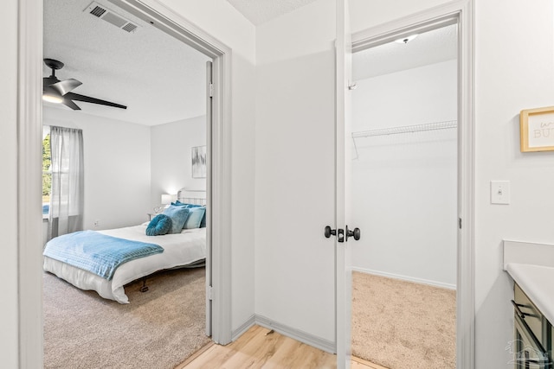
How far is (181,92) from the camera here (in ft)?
12.6

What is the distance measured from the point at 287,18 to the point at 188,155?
13.1 ft

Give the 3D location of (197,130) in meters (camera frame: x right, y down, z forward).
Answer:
(-1.63, -1.10, 5.28)

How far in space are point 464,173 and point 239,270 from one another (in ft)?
5.36

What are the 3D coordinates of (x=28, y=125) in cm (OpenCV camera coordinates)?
(-96, -23, 99)

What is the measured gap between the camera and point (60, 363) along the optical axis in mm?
1749

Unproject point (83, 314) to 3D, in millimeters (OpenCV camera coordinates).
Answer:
(-1792, 1203, 2383)

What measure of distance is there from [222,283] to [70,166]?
4597mm

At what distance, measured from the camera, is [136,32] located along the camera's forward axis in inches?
91.1

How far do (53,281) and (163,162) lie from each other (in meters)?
3.22

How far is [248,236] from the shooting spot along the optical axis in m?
2.11

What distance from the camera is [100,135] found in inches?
204

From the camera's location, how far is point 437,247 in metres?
2.91

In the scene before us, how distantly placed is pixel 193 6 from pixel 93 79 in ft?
8.43

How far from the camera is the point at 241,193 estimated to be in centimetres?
204

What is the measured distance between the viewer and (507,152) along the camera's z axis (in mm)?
1315

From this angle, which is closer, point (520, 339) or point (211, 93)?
point (520, 339)

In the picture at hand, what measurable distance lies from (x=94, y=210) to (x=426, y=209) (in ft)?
18.9

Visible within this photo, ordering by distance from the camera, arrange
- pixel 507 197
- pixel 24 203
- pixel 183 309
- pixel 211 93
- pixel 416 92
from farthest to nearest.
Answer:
pixel 416 92
pixel 183 309
pixel 211 93
pixel 507 197
pixel 24 203

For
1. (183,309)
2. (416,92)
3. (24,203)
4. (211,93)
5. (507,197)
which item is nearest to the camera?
(24,203)

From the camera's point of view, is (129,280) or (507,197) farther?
(129,280)

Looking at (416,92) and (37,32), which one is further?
(416,92)

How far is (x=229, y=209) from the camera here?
1909 millimetres
